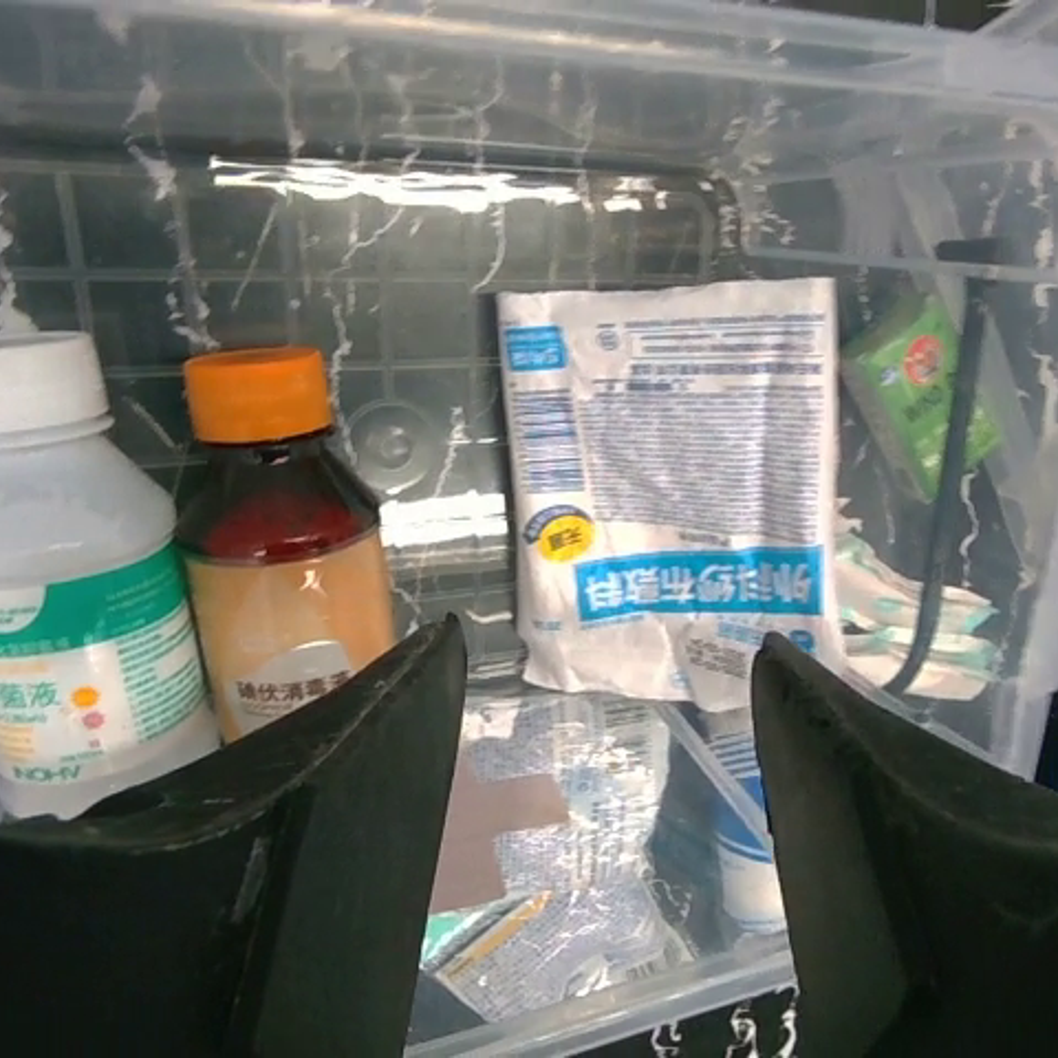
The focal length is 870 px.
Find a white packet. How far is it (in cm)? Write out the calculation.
Pixel: (671, 413)
Opposite edges: (666, 292), (687, 692)
Size in the image = sqrt((687 - 666)^2 + (692 - 292)^2) = 401 px
Actual size ≈ 10.7 cm
Distance from the camera = focal length * actual size / size in the image = 870 * 10.7 / 401 = 23.2 cm
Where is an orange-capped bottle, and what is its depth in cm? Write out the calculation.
Pixel: (281, 530)
Opposite edges: (185, 554), (378, 510)
Size in the image = sqrt((378 - 185)^2 + (554 - 510)^2) = 198 px
Actual size ≈ 4.1 cm
Distance from the camera = focal length * actual size / size in the image = 870 * 4.1 / 198 = 18.0 cm
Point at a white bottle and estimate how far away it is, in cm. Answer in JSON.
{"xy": [49, 552], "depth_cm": 16.4}
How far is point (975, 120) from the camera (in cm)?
13.7
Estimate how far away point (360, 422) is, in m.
0.222
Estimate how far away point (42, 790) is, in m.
0.179
